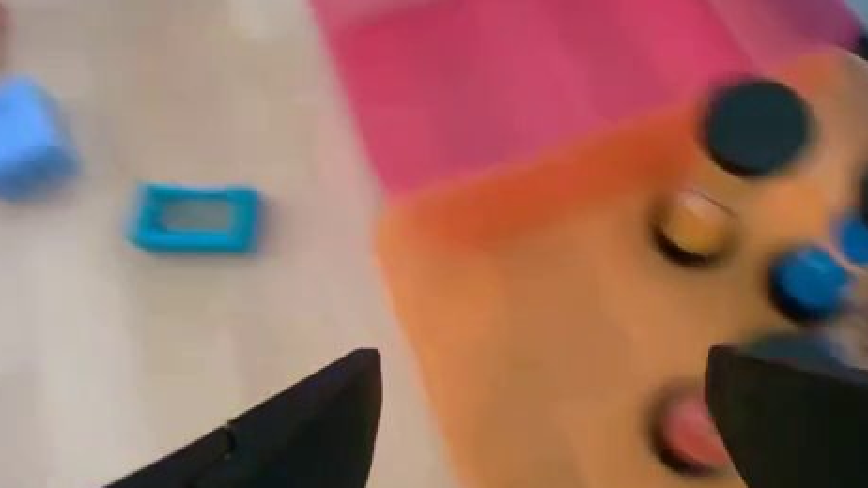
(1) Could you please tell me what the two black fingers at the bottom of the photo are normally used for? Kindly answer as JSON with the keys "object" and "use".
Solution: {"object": "black gripper fingers", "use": "grasping and holding objects"}
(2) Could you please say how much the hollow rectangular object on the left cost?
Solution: Can't tell from the photo.
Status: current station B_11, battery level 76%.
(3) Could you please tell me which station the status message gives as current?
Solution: B_11
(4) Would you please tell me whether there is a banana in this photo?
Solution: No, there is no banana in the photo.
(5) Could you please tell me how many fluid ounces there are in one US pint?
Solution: 16 US fluid ounces
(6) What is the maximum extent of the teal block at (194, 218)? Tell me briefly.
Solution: It's 6.6 centimetres long.
